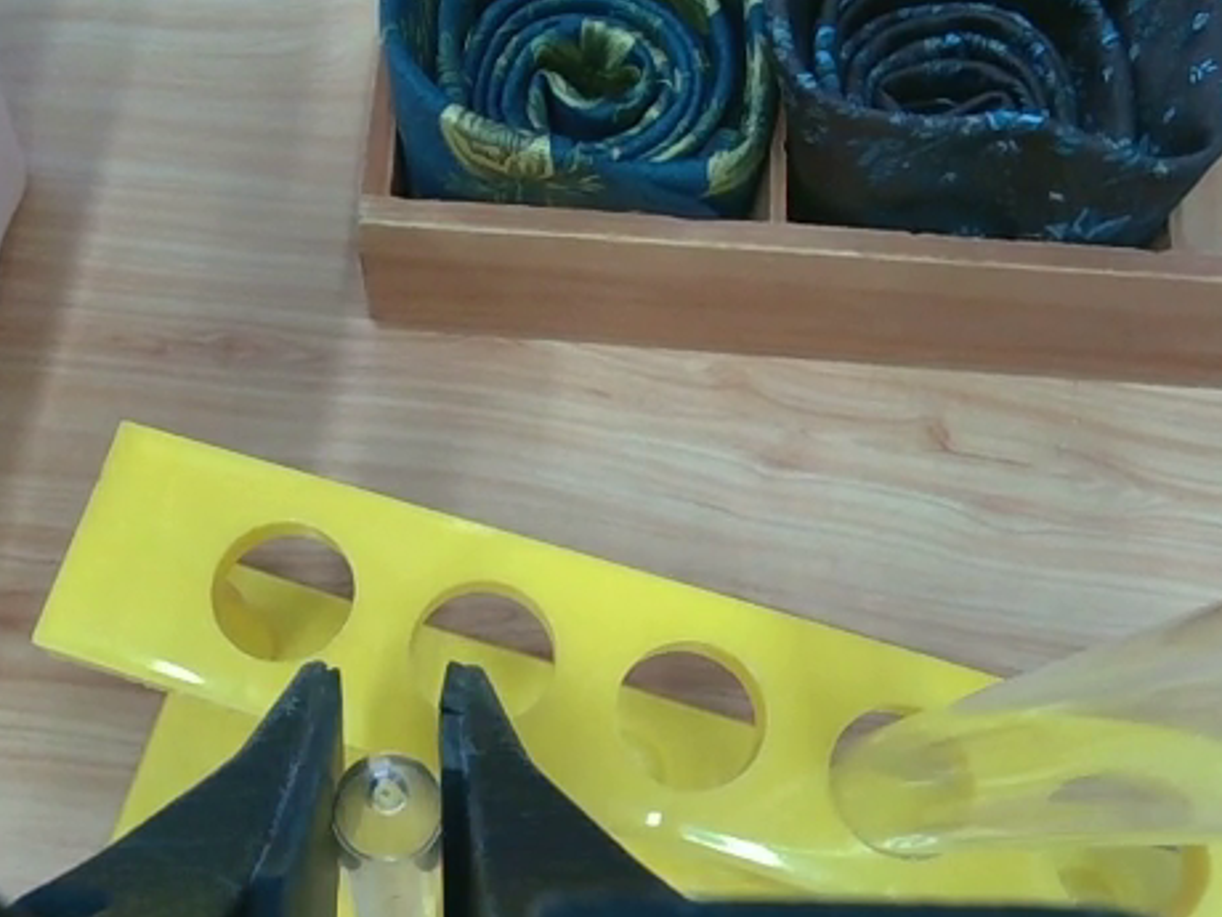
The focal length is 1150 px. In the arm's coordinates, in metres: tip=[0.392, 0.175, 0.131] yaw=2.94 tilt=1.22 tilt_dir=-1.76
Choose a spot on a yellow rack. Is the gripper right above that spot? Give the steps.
Yellow rack: at (537, 615)
Going straight down, the gripper lands at: (432, 811)
Offset right in the picture ≈ 0.020 m
Offset up in the picture ≈ 0.017 m
Picture right, in the arm's axes = (cos(yaw), sin(yaw)) = (cos(2.94), sin(2.94)) = (-0.980, 0.200)
Picture up, in the arm's axes = (-sin(yaw), cos(yaw)) = (-0.200, -0.980)
Move = offset right · picture right + offset up · picture up = 0.020 · (-0.980, 0.200) + 0.017 · (-0.200, -0.980) = (-0.023, -0.013) m
New position = tip + move = (0.392, 0.175) + (-0.023, -0.013) = (0.369, 0.162) m
Distance to move = √((-0.023)² + (-0.013)²) = 0.026 m
Lined up (within 0.02 m)? 0.026 ≥ 0.02, so no
